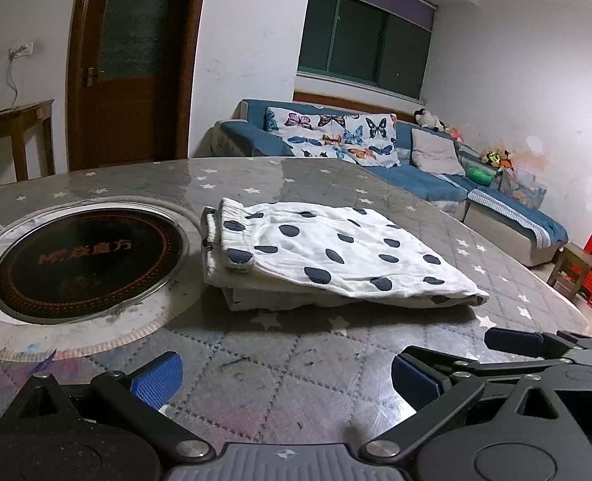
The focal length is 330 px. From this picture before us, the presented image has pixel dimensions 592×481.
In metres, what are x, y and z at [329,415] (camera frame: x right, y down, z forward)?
(0.022, 0.107, 0.180)

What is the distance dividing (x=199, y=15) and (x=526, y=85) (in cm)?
289.9

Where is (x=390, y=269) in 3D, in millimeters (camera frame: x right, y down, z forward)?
(90, 26, 298)

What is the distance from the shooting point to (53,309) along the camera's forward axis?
22.0 centimetres

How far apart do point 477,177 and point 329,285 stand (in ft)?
9.955

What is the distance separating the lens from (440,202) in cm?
232.2

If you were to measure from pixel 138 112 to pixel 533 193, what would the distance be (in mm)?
3304

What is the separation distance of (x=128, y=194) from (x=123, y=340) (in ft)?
1.020

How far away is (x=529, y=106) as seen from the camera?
2326 mm

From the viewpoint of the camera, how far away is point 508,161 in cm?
264.1

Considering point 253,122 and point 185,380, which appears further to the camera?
point 253,122

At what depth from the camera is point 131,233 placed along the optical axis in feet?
1.158

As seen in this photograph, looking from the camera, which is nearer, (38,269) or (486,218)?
(38,269)

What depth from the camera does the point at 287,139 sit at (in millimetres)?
2118

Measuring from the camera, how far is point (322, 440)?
0.163 m

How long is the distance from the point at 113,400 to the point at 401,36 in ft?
13.504

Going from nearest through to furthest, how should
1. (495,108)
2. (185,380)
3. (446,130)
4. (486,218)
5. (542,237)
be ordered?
(185,380) → (542,237) → (486,218) → (495,108) → (446,130)

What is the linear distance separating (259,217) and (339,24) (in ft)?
11.135

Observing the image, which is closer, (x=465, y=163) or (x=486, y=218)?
(x=486, y=218)

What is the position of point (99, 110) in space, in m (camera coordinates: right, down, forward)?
(-1.398, -0.988, 1.915)

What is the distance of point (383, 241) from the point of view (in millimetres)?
360

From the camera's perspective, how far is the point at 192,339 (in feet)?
0.729

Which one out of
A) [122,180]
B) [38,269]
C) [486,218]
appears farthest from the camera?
[486,218]
